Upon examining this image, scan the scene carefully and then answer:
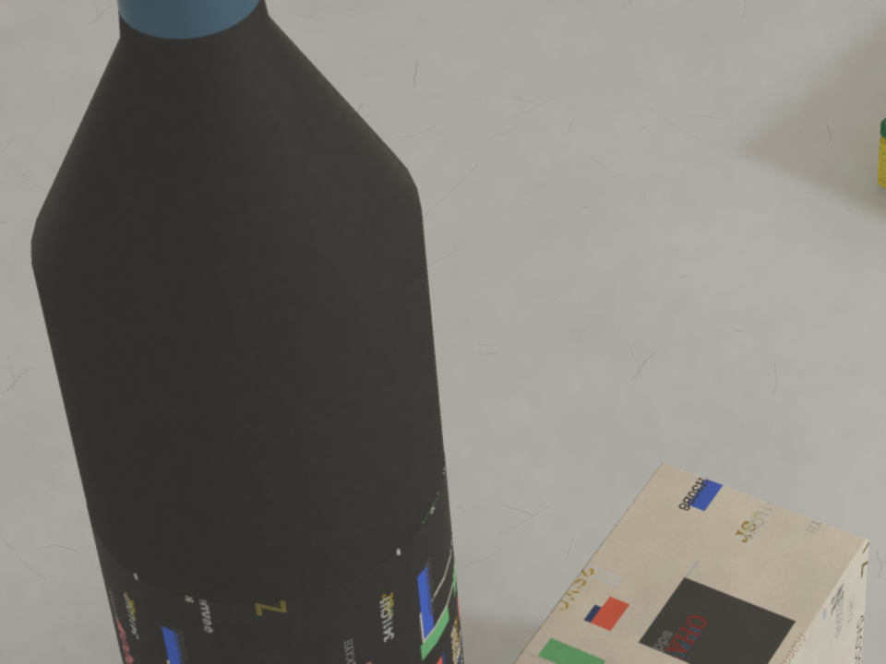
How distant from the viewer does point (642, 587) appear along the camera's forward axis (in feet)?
2.288

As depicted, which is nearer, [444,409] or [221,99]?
[221,99]

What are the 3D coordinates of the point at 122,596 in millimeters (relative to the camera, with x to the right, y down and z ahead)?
(-77, 64, 622)

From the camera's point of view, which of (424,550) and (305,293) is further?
(424,550)

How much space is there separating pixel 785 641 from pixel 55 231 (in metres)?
0.235

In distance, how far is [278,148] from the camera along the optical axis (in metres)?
0.539

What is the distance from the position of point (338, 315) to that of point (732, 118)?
1.460 feet

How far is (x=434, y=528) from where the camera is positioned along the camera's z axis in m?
0.622

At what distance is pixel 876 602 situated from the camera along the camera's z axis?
789mm

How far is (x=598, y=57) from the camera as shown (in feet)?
3.288

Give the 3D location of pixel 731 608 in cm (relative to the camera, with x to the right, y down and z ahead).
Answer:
(7.7, 7.4, 69.0)

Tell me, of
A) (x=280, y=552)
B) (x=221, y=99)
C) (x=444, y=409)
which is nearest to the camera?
(x=221, y=99)

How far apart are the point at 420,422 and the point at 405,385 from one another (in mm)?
17

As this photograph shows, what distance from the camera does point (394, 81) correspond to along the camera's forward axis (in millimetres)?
999

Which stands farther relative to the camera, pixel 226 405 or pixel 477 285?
pixel 477 285

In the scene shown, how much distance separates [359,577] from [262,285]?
0.092m

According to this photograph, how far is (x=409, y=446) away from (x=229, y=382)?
60mm

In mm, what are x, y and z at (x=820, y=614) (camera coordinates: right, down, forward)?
(100, 75, 687)

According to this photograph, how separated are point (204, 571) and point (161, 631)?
0.103 ft

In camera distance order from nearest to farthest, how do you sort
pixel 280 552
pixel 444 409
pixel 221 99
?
1. pixel 221 99
2. pixel 280 552
3. pixel 444 409

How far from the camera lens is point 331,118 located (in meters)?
0.552

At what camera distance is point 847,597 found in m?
0.705

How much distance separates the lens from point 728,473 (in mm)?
833
